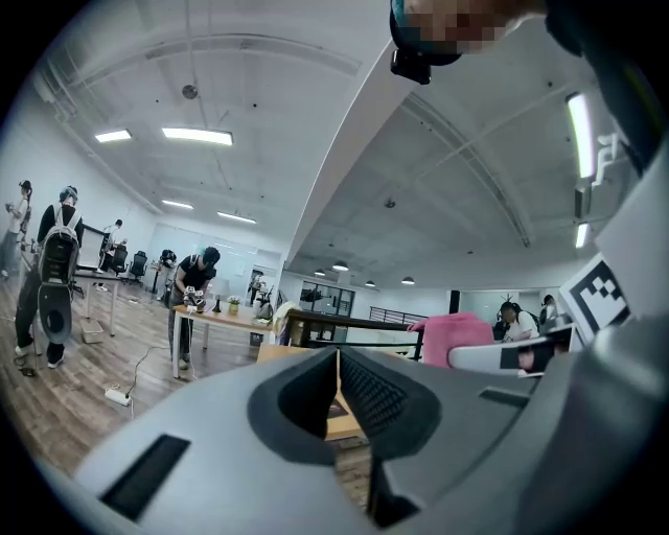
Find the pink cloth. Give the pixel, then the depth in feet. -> (x=457, y=328), 0.5 ft
